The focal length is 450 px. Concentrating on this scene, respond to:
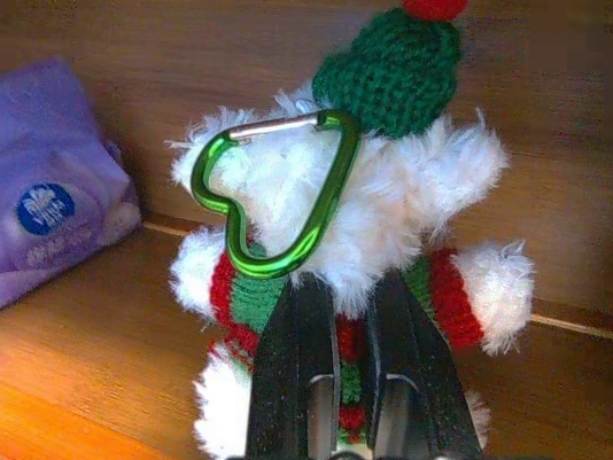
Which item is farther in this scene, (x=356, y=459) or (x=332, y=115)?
(x=332, y=115)

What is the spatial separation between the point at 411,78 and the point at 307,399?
61mm

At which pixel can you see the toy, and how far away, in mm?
(344, 212), 87 mm

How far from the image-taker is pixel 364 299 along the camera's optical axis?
0.09 metres

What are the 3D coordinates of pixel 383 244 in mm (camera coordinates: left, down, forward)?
(-15, 3, 90)

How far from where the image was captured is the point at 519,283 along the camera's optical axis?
0.326 feet

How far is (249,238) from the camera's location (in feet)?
0.32

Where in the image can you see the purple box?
(24, 235)

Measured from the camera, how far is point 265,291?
0.10 meters

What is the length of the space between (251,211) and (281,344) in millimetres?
31

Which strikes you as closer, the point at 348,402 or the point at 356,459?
the point at 356,459

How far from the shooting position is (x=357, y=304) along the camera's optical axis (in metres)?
0.09

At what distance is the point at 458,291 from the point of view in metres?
0.10

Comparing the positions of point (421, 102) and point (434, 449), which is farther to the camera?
point (421, 102)

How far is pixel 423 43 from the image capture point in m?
0.09

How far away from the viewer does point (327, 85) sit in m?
0.09

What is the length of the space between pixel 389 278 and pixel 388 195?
0.02 metres

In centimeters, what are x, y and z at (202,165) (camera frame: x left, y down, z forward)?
(2.3, -1.4, 9.9)
